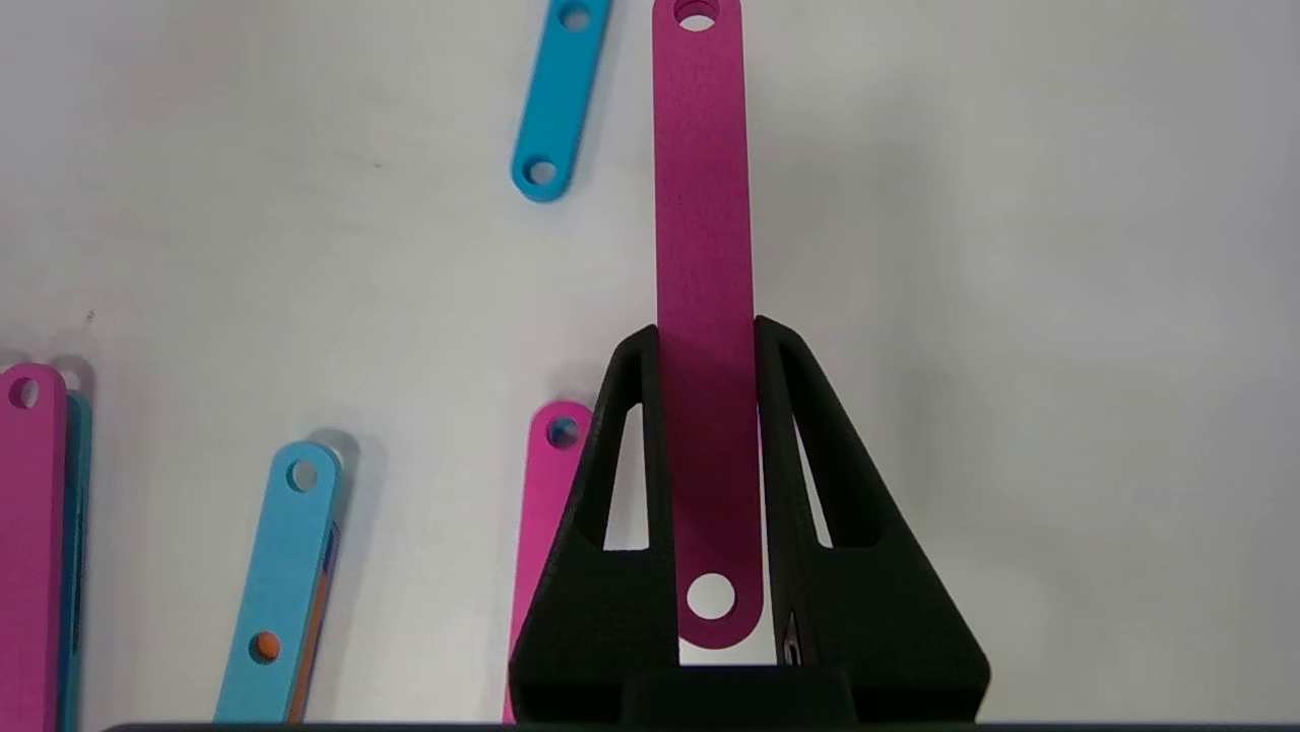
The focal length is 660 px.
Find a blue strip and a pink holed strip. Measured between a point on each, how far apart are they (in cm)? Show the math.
Blue strip: pixel (553, 123), depth ≈ 20.0 cm
Pink holed strip: pixel (562, 420), depth ≈ 19.0 cm
Difference in the image plane ≈ 8.9 cm
Depth difference = 20.0 − 19.0 = 1.0 cm
Total distance = √(difference in the image plane² + depth difference²) = √(8.9² + 1.0²) = 9.0 cm
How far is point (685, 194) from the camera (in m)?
0.130
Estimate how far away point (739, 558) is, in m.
0.122
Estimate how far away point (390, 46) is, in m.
0.214
